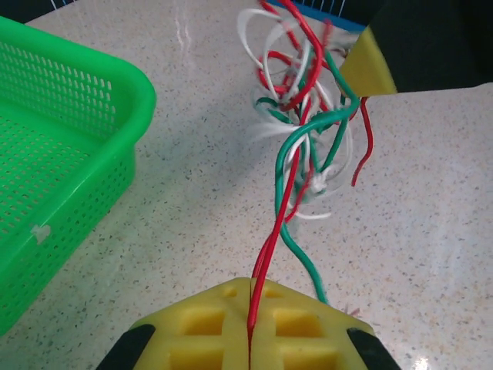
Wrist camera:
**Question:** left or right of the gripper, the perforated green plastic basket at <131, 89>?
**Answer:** left

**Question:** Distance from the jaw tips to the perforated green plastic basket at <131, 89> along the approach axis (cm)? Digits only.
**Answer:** 18.3

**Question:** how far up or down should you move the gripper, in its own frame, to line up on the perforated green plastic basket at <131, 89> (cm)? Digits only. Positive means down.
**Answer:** -3.2

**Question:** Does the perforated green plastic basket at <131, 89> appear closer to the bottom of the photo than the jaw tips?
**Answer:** no

